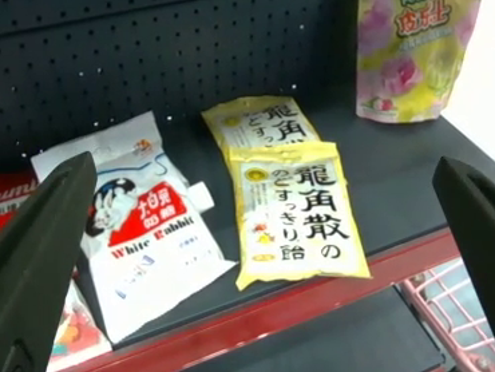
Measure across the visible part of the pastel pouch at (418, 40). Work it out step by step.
True size ≈ 14.9 cm
Edges: (358, 40), (468, 41)
Size in pixels = √((468 − 358)² + (41 − 40)²) = 110 px
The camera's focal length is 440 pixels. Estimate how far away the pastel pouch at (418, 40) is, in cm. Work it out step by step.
Distance = focal length × true size / size in pixels = 440 × 14.9 / 110 = 59.6 cm
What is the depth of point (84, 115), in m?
0.550
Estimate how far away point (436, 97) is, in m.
0.596
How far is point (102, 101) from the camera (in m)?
0.546
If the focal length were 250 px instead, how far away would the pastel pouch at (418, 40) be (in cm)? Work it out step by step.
Distance = focal length × true size / size in pixels = 250 × 14.9 / 110 = 33.9 cm
